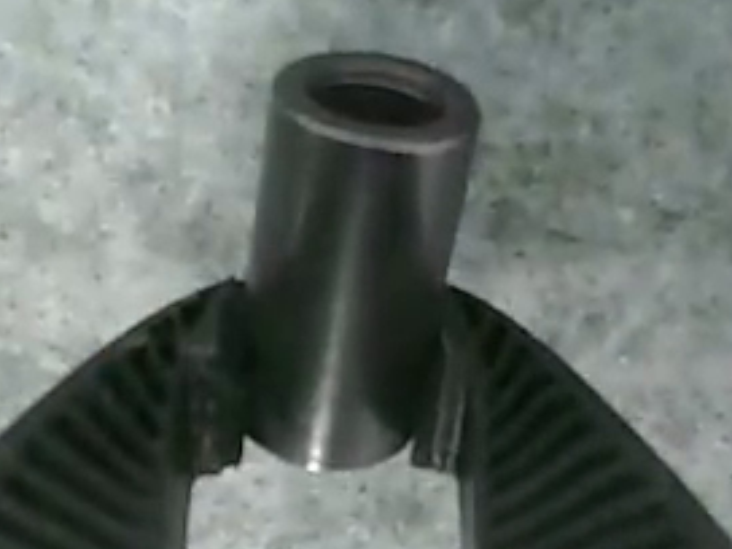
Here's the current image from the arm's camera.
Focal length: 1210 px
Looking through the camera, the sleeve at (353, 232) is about 101 millimeters away.
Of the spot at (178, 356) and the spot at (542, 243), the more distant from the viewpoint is the spot at (542, 243).
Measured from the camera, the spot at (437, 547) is 145 millimeters away.
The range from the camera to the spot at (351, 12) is 123 millimeters.
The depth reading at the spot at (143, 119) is 129 millimeters.
